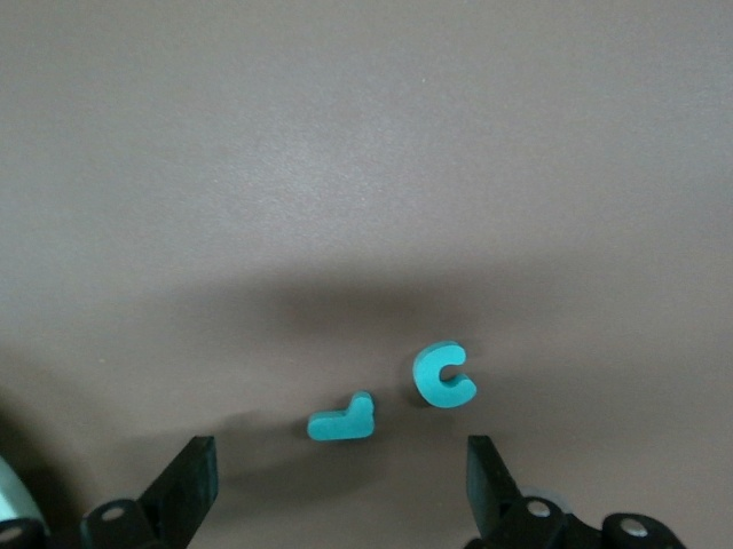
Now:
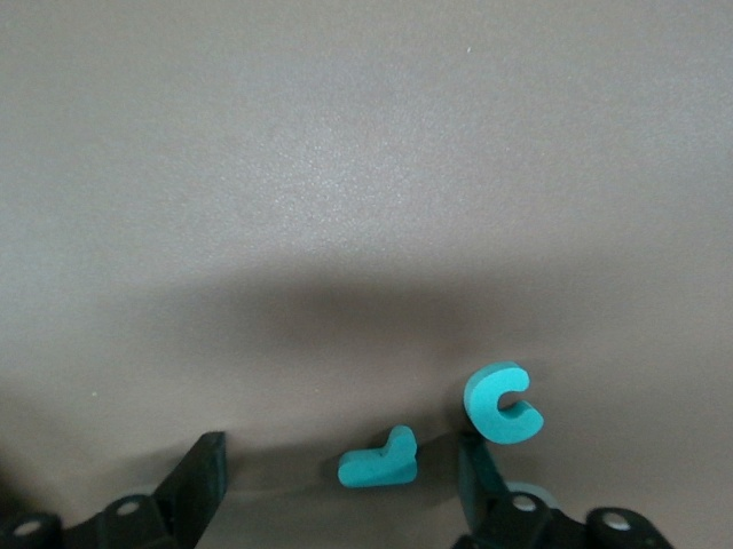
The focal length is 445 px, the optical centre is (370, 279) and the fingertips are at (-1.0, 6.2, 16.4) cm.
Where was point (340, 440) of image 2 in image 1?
[309, 402]
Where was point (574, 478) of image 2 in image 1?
[502, 437]
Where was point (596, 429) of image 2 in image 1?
[521, 397]
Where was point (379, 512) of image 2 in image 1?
[342, 458]
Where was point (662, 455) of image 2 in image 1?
[578, 420]
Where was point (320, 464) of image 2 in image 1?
[292, 422]
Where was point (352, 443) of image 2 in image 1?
[319, 404]
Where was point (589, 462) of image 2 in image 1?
[515, 424]
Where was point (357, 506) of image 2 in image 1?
[324, 452]
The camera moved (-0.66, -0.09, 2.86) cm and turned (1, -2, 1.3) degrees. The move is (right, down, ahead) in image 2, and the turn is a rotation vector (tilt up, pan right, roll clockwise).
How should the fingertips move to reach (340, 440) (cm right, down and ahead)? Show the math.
Match in image 1: (309, 402)
Lens distortion: small
Without the rotation = (309, 402) rotated by (-1, 2, -1.3) degrees = (327, 411)
Disparity in y = 411 - 440 = -29 px
Pixels from centre = 411 - 279 = 132 px
Depth = (focal length · move down - pixels from centre · move ahead) / disparity = (445 · (-0.09) - 132 · 2.86) / (-29) = (-40.05 - 377.52) / (-29) = -417.57 / (-29) = 14.4 cm
Right of the camera = (x - centre x) · depth / focal length = (340 - 370) · 14.4 / 445 = -1.0 cm
Down from the camera = (y - centre y) · depth / focal length = (440 - 279) · 14.4 / 445 = 5.2 cm
Offset = (right, down, depth) - fingertips = (-1.0, 5.2, 14.4) - (-1.0, 6.2, 16.4) = (0.0, -1.0, -2.0) cm
Would the fingertips close on that exact spot? maybe
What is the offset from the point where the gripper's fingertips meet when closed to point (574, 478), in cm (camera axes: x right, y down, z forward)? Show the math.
Match in image 1: (502, 437)
Lens distortion: small
Without the rotation = (502, 437) rotated by (-1, 2, -1.3) degrees = (524, 444)
Disparity in x = 524 - 574 = -50 px
Pixels from centre = 524 - 370 = 154 px
Depth = (focal length · move right - pixels from centre · move ahead) / disparity = (445 · (-0.66) - 154 · 2.86) / (-50) = (-293.7 - 440.44) / (-50) = -734.14 / (-50) = 14.7 cm
Right of the camera = (x - centre x) · depth / focal length = (574 - 370) · 14.7 / 445 = 6.7 cm
Down from the camera = (y - centre y) · depth / focal length = (478 - 279) · 14.7 / 445 = 6.6 cm
Offset = (right, down, depth) - fingertips = (6.7, 6.6, 14.7) - (-1.0, 6.2, 16.4) = (7.7, 0.4, -1.7) cm
Would the fingertips close on that exact spot? no
